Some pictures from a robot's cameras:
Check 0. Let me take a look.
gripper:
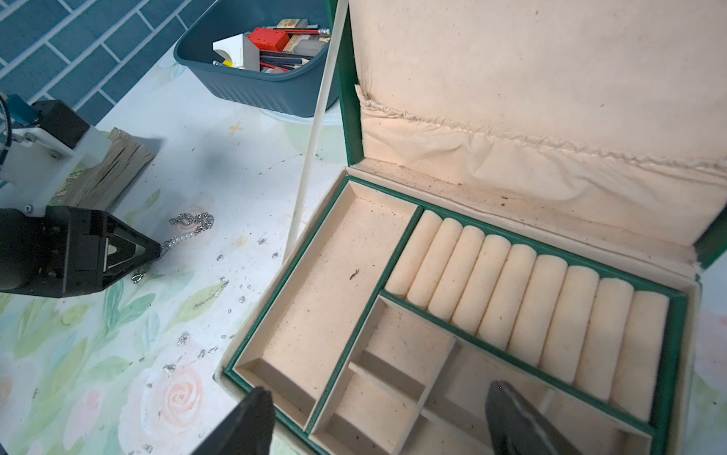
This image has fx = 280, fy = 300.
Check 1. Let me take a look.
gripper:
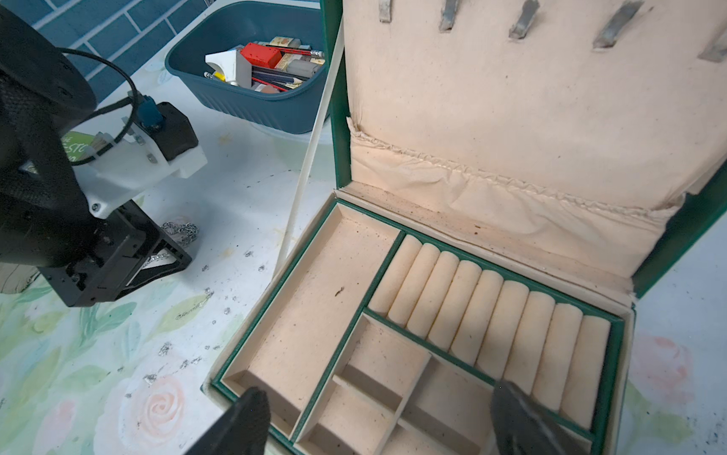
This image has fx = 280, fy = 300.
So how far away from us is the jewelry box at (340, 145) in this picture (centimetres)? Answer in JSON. {"answer_cm": 24}
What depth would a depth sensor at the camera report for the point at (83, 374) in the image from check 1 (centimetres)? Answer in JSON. {"answer_cm": 27}
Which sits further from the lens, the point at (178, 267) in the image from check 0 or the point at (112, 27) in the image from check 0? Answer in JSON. {"answer": "point at (112, 27) in the image from check 0"}
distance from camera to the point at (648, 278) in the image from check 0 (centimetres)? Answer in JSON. {"answer_cm": 15}
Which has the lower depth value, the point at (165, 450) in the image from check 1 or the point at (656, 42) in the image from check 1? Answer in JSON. {"answer": "point at (656, 42) in the image from check 1"}
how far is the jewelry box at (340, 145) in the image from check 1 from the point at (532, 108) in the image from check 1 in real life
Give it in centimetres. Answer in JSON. {"answer_cm": 14}
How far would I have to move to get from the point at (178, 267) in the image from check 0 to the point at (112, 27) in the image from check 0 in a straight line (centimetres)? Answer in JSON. {"answer_cm": 51}
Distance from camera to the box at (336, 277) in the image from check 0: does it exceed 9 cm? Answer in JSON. {"answer": true}
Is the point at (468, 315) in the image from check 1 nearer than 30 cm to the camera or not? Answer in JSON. {"answer": true}
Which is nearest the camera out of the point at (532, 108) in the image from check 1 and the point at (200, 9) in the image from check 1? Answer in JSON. {"answer": "point at (532, 108) in the image from check 1"}
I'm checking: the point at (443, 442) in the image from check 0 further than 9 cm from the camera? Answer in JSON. {"answer": true}
